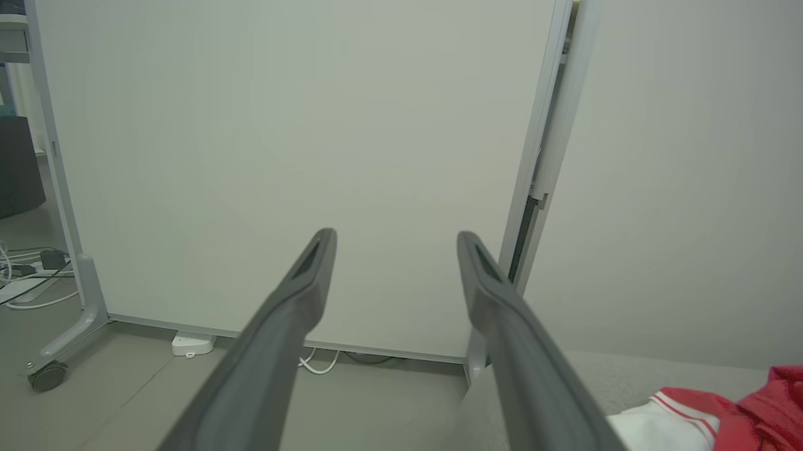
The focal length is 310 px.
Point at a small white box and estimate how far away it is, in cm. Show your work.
Location: (193, 343)
Edges: (172, 342), (212, 348)
Size in pixels = √((212 - 172)² + (348 - 342)²) = 40 px
Real size ≈ 9.9 cm
Depth = focal length · real size / size in pixels = 310 · 9.9 / 40 = 76.7 cm
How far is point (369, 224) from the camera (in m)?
0.639
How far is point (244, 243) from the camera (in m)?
0.668
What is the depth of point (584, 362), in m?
0.387
